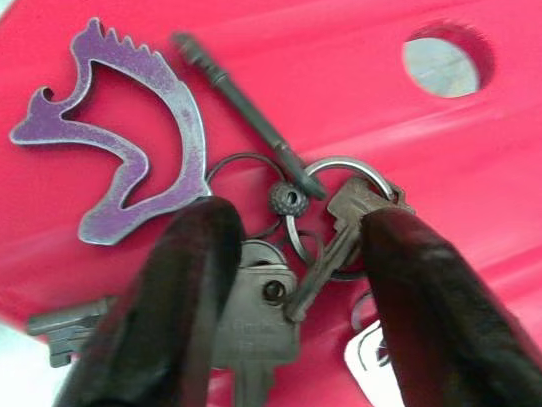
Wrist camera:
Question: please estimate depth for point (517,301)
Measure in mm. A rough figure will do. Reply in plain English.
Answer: It's 115 millimetres away.

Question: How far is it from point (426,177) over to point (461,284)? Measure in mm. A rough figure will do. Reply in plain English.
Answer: The distance is about 64 millimetres.

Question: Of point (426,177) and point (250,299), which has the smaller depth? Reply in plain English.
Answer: Should be point (250,299).

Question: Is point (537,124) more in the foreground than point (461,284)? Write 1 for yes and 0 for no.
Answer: 0

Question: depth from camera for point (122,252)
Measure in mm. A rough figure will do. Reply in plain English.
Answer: Roughly 107 millimetres from the viewpoint.

